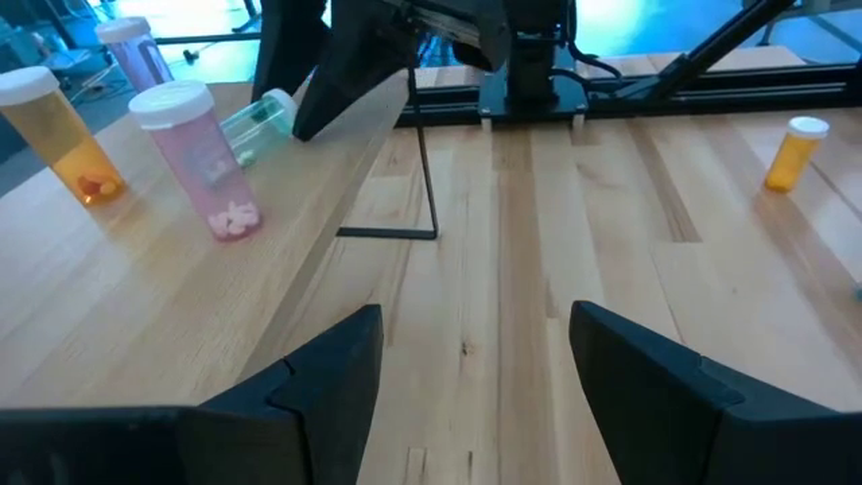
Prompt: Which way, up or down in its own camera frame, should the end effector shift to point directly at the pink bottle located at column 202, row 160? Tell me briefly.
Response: In the picture, up.

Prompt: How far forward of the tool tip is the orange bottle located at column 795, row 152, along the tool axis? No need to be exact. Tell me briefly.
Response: 28cm or so.

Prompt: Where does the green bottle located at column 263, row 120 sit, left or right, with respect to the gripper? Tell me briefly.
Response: Confirmed: left.

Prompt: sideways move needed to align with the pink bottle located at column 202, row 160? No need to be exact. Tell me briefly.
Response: Just about 10cm left.

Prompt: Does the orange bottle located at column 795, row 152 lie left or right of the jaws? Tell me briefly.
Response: Right.

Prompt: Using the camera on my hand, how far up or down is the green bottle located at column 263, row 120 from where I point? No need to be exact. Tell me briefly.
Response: Looks like 4cm up.

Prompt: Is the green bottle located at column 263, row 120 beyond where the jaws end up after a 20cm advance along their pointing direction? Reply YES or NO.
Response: NO

